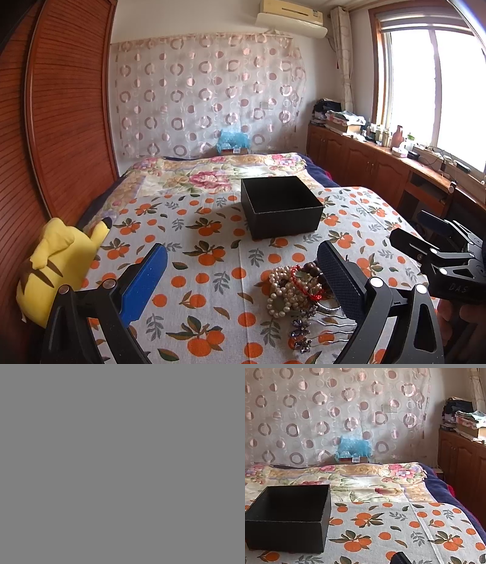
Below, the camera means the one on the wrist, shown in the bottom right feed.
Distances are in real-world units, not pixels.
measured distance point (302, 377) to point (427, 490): 5 feet
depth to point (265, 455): 7 feet
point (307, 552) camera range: 1 foot
